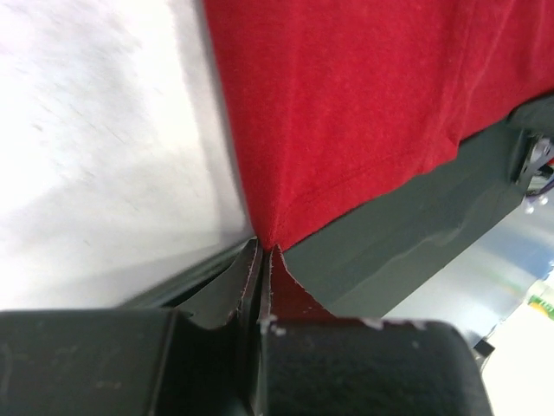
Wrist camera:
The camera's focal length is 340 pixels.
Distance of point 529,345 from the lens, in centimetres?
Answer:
Roughly 65.6 centimetres
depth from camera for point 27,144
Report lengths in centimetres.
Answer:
Roughly 8.7 centimetres
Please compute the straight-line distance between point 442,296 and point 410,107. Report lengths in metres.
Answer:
Roughly 0.263 metres
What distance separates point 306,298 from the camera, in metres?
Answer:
Roughly 0.086 metres
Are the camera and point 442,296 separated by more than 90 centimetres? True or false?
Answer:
False
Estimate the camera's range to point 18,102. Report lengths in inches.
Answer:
Roughly 3.2 inches
